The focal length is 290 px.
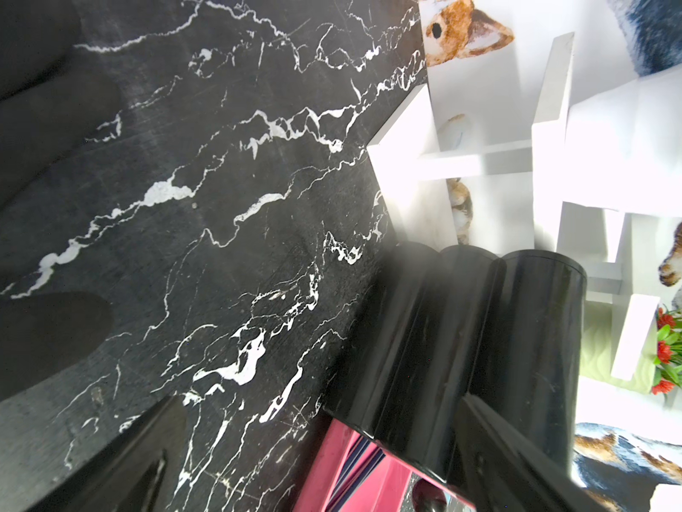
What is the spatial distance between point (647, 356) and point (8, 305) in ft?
1.810

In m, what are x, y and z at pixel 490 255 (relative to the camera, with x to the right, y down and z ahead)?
(0.148, -0.001, 0.296)

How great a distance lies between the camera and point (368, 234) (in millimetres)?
330

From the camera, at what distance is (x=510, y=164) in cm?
31.2

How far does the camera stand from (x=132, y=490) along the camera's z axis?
0.214ft

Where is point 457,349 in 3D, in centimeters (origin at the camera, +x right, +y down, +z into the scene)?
(9.9, 7.5, 25.5)

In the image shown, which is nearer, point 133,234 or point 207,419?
point 133,234

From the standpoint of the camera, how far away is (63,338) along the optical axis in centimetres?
9.9

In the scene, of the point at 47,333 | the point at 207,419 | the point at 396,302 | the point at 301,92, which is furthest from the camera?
the point at 396,302

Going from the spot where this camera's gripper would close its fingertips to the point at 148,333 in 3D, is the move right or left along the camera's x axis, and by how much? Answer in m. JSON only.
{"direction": "left", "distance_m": 0.104}

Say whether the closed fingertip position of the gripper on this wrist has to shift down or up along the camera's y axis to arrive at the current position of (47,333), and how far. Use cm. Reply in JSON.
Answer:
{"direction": "up", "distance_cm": 2.3}

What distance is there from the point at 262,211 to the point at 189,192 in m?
0.055

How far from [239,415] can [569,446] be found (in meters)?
0.232

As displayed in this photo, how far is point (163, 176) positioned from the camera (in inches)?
6.16

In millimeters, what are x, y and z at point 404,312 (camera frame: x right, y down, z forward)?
(62, 53, 291)

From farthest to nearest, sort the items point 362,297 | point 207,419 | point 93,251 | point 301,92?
point 362,297
point 301,92
point 207,419
point 93,251

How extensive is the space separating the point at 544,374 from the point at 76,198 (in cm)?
31.1

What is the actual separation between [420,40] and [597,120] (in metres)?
0.237

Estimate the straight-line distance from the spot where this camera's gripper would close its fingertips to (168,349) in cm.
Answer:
12.1

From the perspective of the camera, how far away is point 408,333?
0.284 meters

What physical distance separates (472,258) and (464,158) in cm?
11.3

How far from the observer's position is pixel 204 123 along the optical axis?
172 mm

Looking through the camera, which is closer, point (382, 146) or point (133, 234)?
point (133, 234)

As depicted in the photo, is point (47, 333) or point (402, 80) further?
point (402, 80)

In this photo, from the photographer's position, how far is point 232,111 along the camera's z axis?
0.187 m

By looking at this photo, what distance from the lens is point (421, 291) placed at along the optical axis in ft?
0.990

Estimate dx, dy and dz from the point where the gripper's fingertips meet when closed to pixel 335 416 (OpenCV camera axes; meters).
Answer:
(0.001, 0.094, 0.180)
